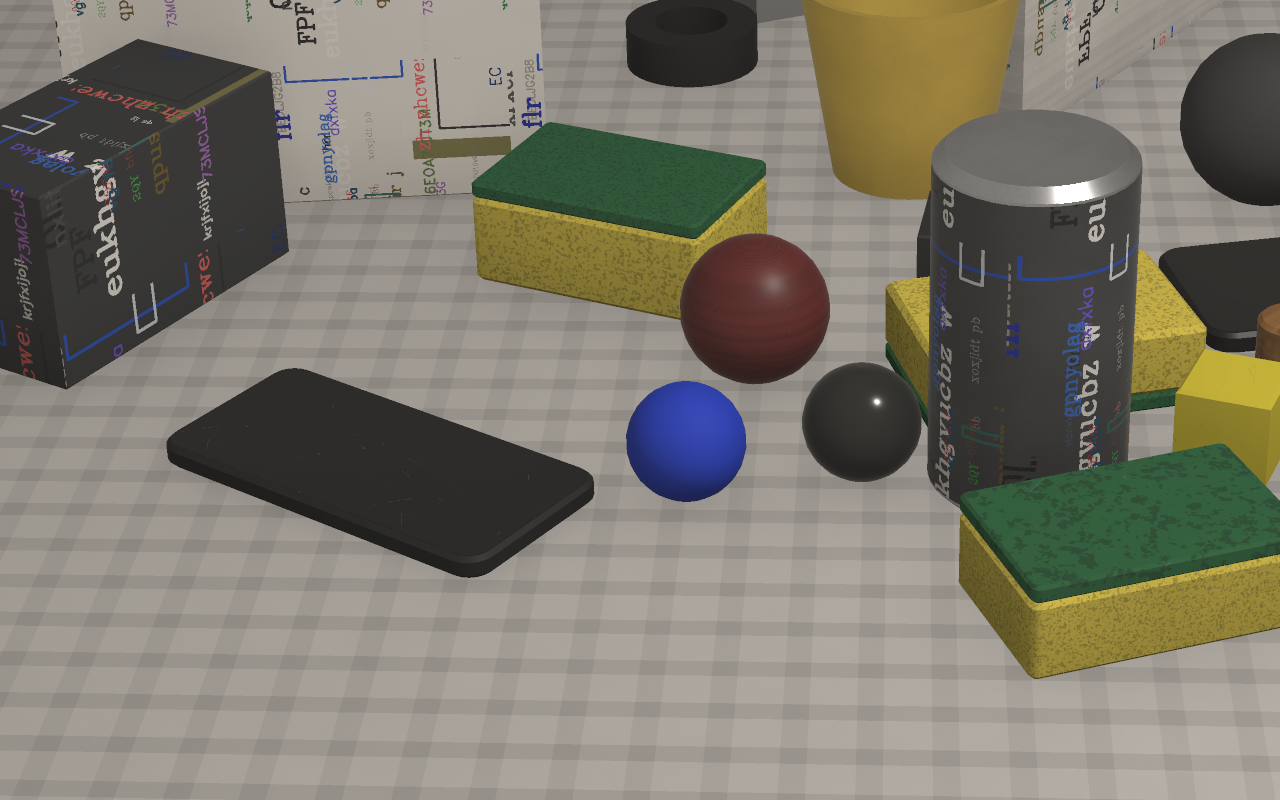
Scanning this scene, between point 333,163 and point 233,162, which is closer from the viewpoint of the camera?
point 233,162

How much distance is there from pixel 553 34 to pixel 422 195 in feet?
0.563

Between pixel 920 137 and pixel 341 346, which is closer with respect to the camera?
pixel 341 346

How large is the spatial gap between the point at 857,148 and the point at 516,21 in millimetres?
143

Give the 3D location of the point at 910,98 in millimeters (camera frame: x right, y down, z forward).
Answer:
(104, -116, 1192)

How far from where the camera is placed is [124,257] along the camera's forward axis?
111.7 cm

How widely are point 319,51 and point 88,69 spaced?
9.2cm

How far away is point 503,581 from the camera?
0.988 metres

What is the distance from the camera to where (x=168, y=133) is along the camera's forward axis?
1.120 m

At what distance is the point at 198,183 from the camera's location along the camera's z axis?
44.96 inches

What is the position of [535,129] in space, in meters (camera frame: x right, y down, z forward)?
(-0.041, -0.107, 1.227)

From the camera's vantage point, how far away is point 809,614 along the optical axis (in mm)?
965

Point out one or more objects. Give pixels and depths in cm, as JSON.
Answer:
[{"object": "ball", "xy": [754, 308], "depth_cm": 106.2}]

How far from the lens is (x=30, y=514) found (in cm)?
103.4

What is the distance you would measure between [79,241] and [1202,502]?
408 mm

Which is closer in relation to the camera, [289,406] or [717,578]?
[717,578]

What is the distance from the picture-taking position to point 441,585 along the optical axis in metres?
0.987

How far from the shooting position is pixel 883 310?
1.141 meters
